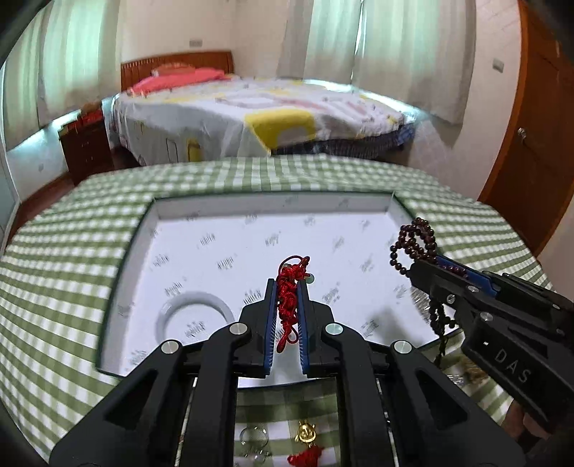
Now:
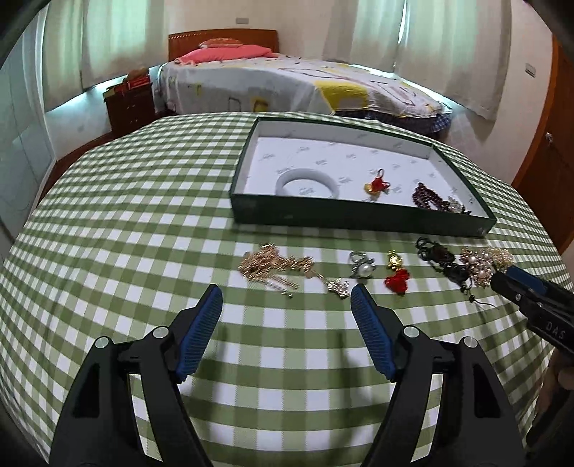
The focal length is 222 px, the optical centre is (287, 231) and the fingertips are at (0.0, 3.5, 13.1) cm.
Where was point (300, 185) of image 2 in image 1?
[188, 317]
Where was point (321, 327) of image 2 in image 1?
out of view
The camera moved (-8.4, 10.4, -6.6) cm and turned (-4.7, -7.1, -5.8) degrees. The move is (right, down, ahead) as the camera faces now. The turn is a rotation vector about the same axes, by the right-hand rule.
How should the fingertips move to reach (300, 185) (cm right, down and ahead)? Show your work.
In image 1: (188, 317)
Lens distortion: too large to triangulate
Depth by eye ≈ 24.9 cm
Right of the camera ≈ 1.6 cm
Down from the camera ≈ -5.3 cm
Offset = (right, down, depth) − fingertips = (1.6, -5.3, 24.9) − (0.0, 3.5, 13.1) = (1.6, -8.8, 11.8) cm
Between the fingers? no
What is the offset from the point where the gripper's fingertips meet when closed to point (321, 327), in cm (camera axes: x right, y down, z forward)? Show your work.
In image 1: out of view, so can't triangulate
Depth by eye ≈ 14.2 cm
Right of the camera ≈ 2.4 cm
Down from the camera ≈ 6.6 cm
Offset = (right, down, depth) − fingertips = (2.4, 6.6, 14.2) − (0.0, 3.5, 13.1) = (2.4, 3.1, 1.1) cm
Between the fingers? no
